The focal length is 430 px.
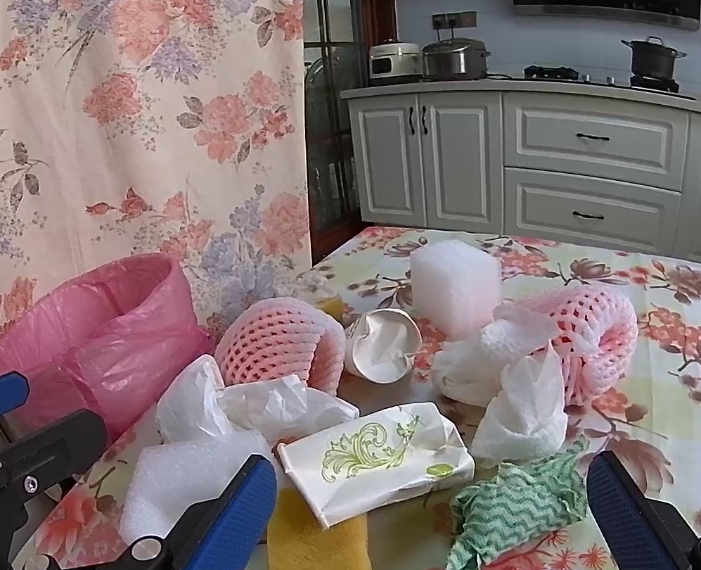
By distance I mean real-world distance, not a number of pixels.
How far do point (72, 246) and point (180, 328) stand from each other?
270 mm

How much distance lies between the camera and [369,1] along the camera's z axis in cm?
212.1

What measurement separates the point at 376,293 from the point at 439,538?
0.282 meters

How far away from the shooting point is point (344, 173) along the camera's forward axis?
240.9 cm

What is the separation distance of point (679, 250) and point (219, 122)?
1.626 meters

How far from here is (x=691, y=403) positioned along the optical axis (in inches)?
8.93

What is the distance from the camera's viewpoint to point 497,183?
68.07 inches

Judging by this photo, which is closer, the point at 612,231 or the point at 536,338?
the point at 536,338

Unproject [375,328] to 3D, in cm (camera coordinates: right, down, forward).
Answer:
(1.7, 3.0, 29.4)

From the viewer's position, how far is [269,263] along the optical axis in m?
0.792

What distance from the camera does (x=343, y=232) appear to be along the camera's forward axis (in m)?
2.315

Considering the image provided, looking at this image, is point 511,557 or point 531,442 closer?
point 511,557

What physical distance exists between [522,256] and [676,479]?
0.325 meters

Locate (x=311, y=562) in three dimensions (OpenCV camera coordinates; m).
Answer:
(-0.023, 0.123, 0.167)

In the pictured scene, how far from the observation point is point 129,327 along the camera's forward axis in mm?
312

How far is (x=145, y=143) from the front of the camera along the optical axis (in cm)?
54.0

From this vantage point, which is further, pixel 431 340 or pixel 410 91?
pixel 410 91

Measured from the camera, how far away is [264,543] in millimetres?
213

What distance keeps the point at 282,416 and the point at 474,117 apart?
1708 mm

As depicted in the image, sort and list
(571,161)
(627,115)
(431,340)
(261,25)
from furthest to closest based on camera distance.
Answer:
(571,161)
(627,115)
(261,25)
(431,340)

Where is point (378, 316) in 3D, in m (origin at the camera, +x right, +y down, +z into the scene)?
(0.019, 0.021, 0.294)

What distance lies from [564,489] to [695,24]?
2161 millimetres

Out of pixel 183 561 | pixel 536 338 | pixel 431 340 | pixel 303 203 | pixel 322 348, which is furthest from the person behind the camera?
pixel 303 203
